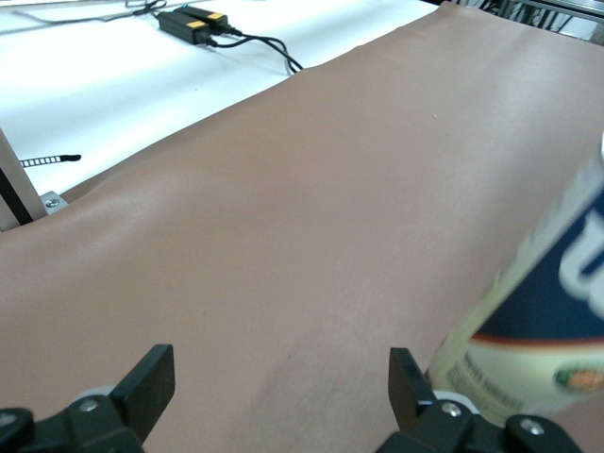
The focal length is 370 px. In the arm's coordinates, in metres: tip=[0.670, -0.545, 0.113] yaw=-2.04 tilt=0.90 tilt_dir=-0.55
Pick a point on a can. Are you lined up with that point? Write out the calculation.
Can: at (537, 321)
Where the gripper would land if lowered vertically: (274, 443)
Offset right in the picture ≈ 0.125 m
Offset up in the picture ≈ 0.022 m
Picture right, in the arm's axes = (cos(yaw), sin(yaw)) = (cos(-2.04), sin(-2.04)) = (-0.452, -0.892)
Picture up, in the arm's axes = (-sin(yaw), cos(yaw)) = (0.892, -0.452)
Move = offset right × picture right + offset up × picture up = 0.125 × (-0.452, -0.892) + 0.022 × (0.892, -0.452) = (-0.037, -0.121) m
Target = tip + move = (0.670, -0.545) + (-0.037, -0.121) = (0.633, -0.666) m
Length of the move = √((-0.037)² + (-0.121)²) = 0.127 m
Lined up (within 0.02 m)? 0.127 ≥ 0.02, so no
